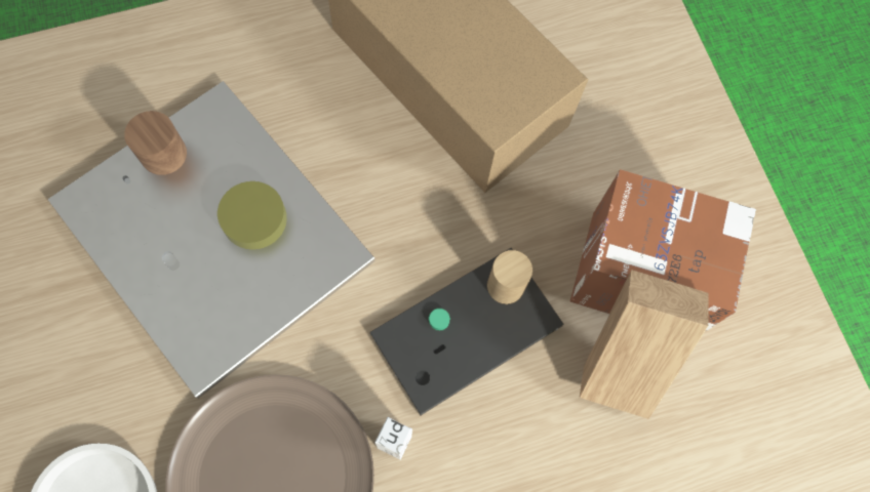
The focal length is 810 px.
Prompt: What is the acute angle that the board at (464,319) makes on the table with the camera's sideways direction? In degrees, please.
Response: 32°

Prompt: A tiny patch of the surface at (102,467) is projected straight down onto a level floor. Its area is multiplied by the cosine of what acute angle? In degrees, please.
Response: 0°

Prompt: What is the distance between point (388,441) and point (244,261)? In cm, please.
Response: 19.0 cm

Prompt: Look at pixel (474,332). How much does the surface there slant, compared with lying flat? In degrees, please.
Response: 0°

